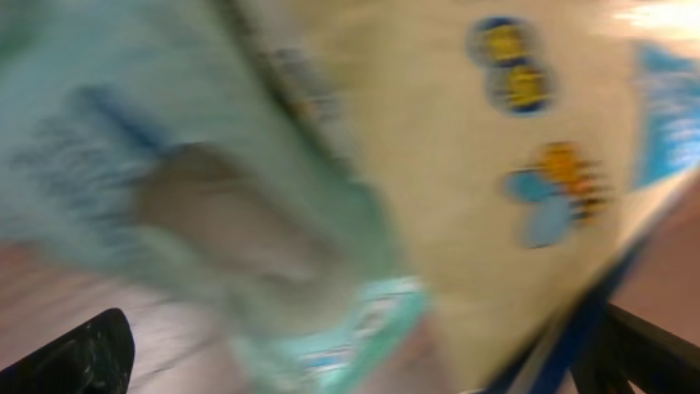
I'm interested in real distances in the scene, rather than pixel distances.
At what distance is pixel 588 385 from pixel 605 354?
10mm

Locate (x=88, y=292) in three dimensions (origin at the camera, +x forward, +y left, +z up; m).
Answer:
(0.109, 0.070, -0.025)

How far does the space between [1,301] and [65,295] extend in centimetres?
1.4

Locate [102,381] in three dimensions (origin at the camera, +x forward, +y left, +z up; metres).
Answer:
(0.081, 0.048, -0.036)

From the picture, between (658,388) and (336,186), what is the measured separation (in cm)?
7.7

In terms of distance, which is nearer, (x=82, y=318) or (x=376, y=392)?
(x=82, y=318)

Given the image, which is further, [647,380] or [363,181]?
[363,181]

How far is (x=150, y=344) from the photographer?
11.9 centimetres

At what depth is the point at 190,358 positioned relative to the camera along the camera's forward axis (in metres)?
0.12

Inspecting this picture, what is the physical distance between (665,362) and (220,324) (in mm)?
105

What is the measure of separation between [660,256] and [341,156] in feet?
0.50

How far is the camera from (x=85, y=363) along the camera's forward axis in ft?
0.25

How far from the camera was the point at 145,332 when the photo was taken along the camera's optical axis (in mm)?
117

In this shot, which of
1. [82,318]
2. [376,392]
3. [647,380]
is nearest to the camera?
[647,380]

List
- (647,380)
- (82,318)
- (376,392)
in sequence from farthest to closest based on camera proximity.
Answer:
1. (376,392)
2. (82,318)
3. (647,380)

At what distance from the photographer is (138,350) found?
0.12m

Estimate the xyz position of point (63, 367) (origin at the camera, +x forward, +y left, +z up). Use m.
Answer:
(0.070, 0.049, -0.029)

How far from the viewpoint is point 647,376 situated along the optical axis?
71 mm

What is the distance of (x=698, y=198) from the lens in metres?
0.17

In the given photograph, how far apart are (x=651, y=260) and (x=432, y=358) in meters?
0.10

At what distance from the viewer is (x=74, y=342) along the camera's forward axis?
7.6 centimetres

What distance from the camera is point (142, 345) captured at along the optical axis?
11.8cm
